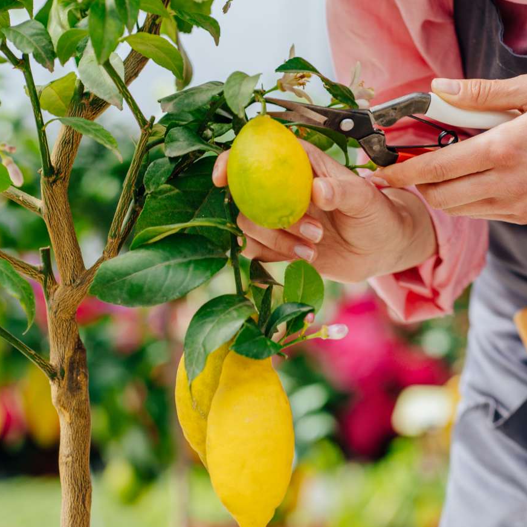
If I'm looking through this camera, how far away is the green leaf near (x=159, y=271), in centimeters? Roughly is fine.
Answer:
76 cm
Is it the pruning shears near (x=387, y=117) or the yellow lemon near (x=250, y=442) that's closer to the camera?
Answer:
the yellow lemon
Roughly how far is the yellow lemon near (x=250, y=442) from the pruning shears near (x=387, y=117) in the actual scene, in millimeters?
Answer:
248 mm
